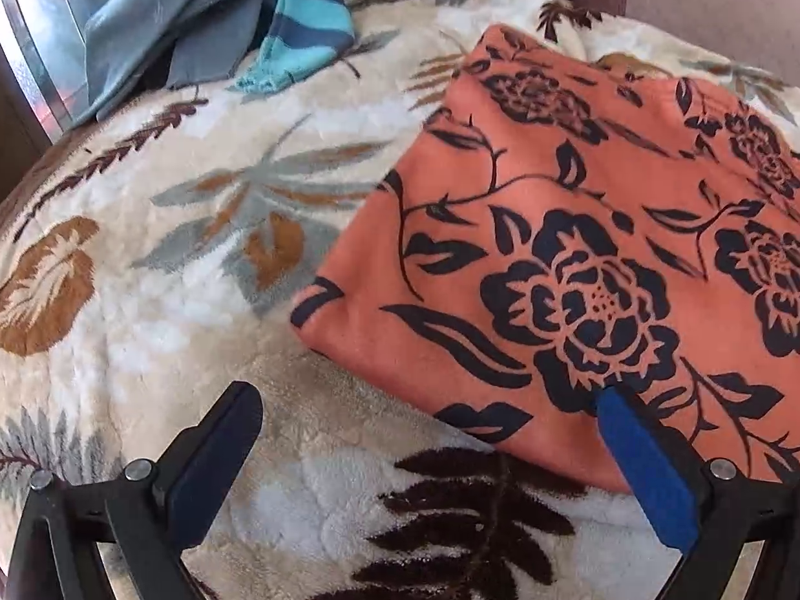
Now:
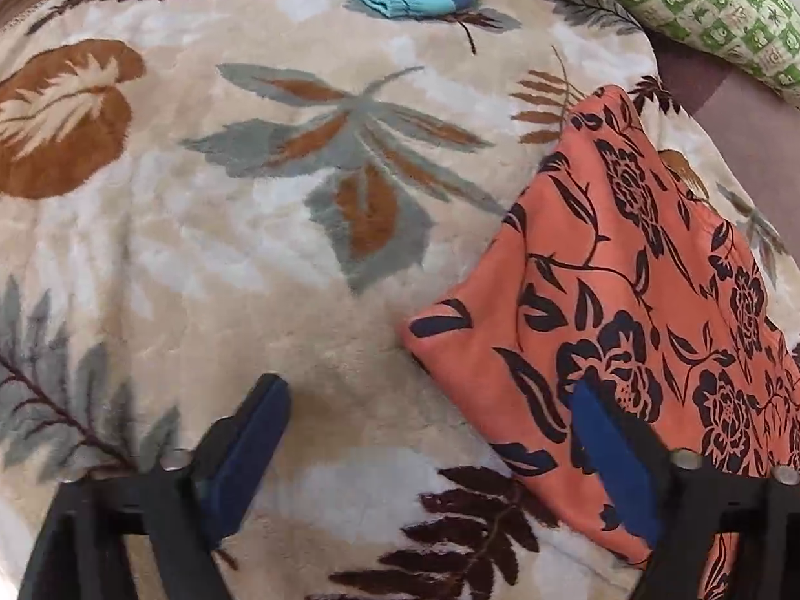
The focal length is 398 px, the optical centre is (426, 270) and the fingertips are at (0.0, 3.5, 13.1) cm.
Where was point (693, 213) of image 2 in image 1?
[642, 91]
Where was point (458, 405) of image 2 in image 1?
[373, 383]
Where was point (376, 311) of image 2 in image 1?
[279, 326]
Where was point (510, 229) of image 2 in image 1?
[376, 193]
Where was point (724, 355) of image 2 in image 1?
[745, 206]
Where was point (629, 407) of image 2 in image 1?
[617, 312]
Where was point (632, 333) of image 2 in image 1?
[577, 228]
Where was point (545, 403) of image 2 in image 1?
[477, 347]
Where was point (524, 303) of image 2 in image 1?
[412, 253]
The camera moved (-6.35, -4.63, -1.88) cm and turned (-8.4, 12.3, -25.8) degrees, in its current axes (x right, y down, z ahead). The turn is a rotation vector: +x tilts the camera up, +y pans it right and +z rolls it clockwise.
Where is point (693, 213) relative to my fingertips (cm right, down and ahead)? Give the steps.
In image 1: (642, 91)
Lens distortion: significant, but it mostly cancels in the depth
With the camera's turn undone = (642, 91) rotated by (8.4, -12.3, 25.8) degrees = (616, 133)
Parallax in y = 133 − 213 = -80 px
Pixels from centre = 133 − 270 = -137 px
Depth = (focal length × move down − pixels from centre × move ahead) ÷ parallax = (398 × (-4.63) − (-137) × (-1.88)) ÷ (-80) = (-1842.74 − 257.56) ÷ (-80) = -2100.3 ÷ (-80) = 26.3 cm
Right of the camera ≈ 21.3 cm
Down from the camera ≈ -4.6 cm
From the fingertips = (right, down, depth) − fingertips = (21.3, -4.6, 26.3) − (0.0, 3.5, 13.1) = (21.3, -8.1, 13.2) cm
If I closed now, would that point be between the fingertips? no
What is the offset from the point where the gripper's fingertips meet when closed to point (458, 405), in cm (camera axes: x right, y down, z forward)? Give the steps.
In image 1: (373, 383)
Lens distortion: small
With the camera's turn undone = (373, 383) rotated by (8.4, -12.3, 25.8) degrees = (254, 274)
Parallax in x = 254 − 458 = -204 px
Pixels from centre = 254 − 426 = -172 px
Depth = (focal length × move right − pixels from centre × move ahead) ÷ parallax = (398 × (-6.35) − (-172) × (-1.88)) ÷ (-204) = (-2527.3 − 323.36) ÷ (-204) = -2850.66 ÷ (-204) = 14.0 cm
Right of the camera ≈ 1.2 cm
Down from the camera ≈ 5.0 cm
From the fingertips = (right, down, depth) − fingertips = (1.2, 5.0, 14.0) − (0.0, 3.5, 13.1) = (1.2, 1.5, 0.9) cm
If I closed now, would that point be between the fingertips? maybe
